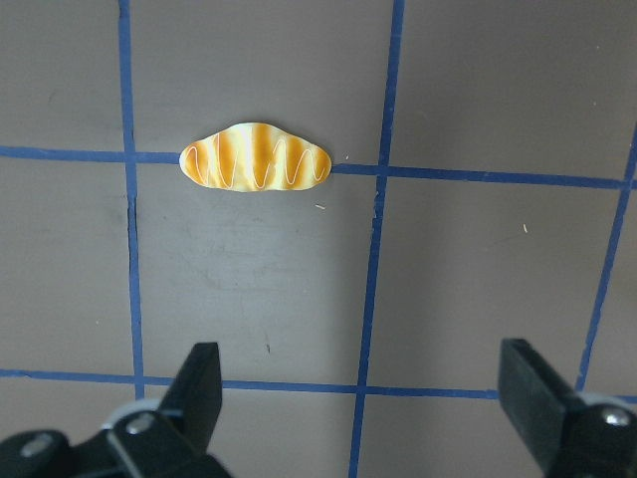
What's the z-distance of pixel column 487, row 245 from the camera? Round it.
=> Somewhere near 18 in.
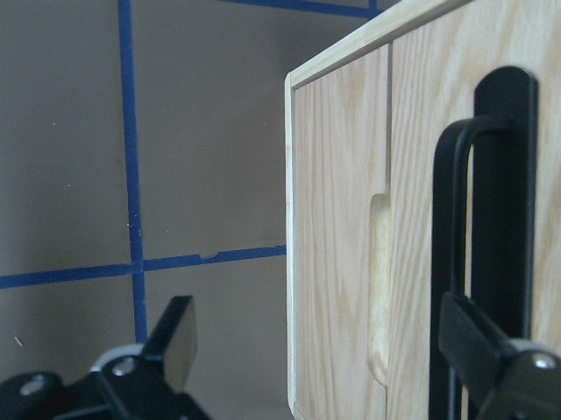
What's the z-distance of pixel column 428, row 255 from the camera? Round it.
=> Somewhere near 8 in.
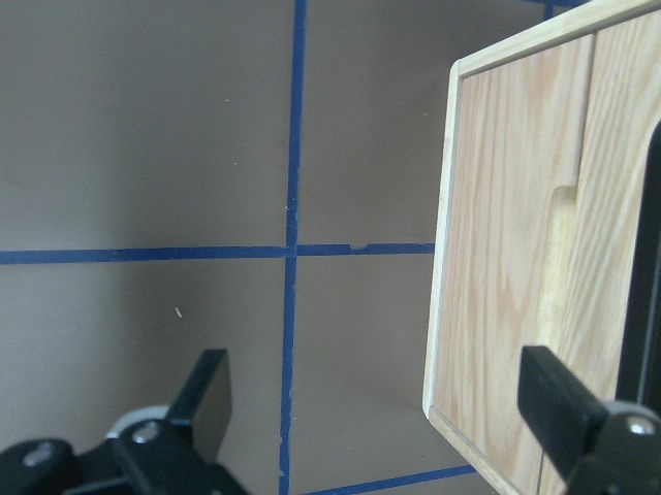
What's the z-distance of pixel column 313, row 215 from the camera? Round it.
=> Somewhere near 16 in.
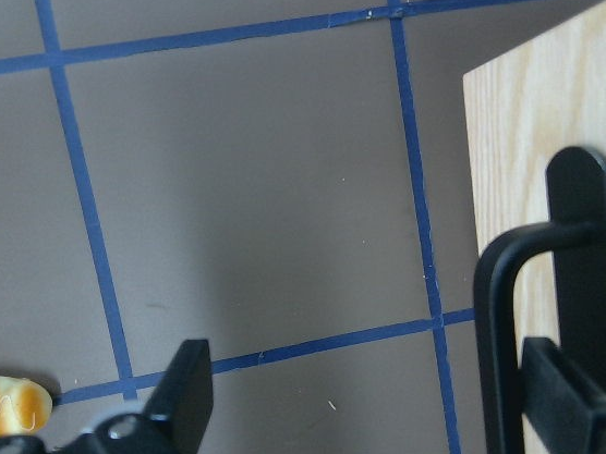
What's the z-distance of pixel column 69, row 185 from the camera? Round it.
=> Somewhere near 14 in.
